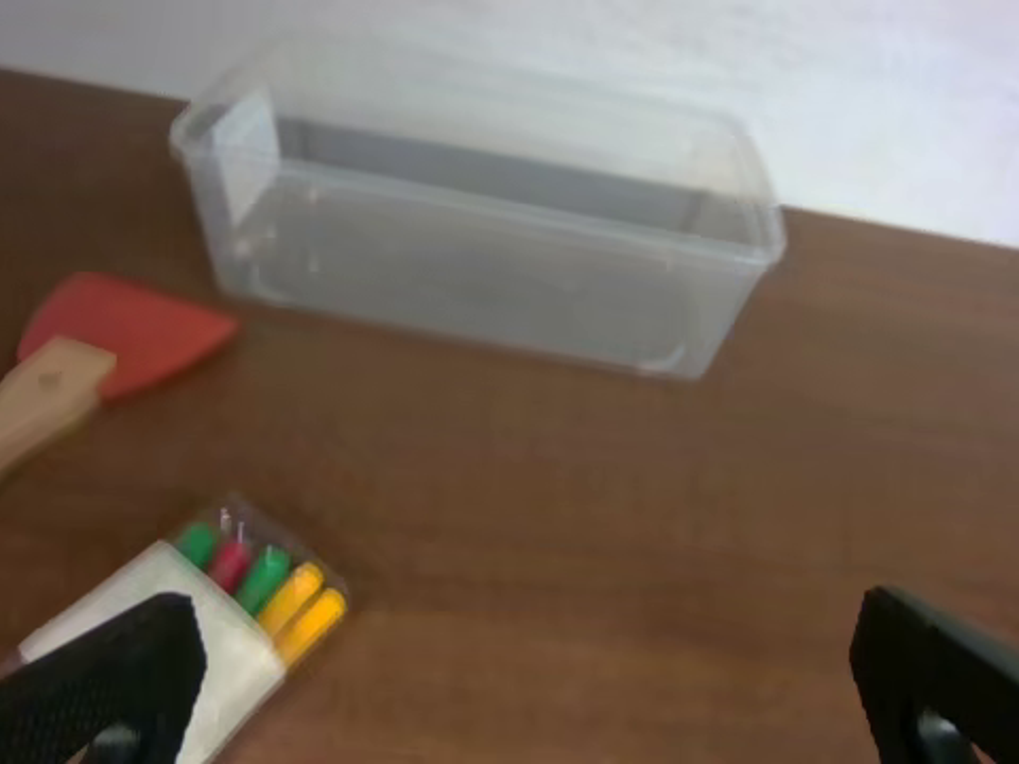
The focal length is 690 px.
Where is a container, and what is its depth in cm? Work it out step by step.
Position in the image: (480, 202)
Edges: (173, 145), (778, 257)
Apparent span = sqrt((778 - 173)^2 + (257 - 145)^2) = 615 px
Physical span ≈ 29.9 cm
Distance = focal length * physical span / apparent span = 690 * 29.9 / 615 = 33.5 cm
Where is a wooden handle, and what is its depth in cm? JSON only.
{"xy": [43, 400], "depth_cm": 31.1}
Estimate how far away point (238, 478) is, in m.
0.32
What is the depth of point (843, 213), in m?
0.62
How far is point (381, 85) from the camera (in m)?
0.57
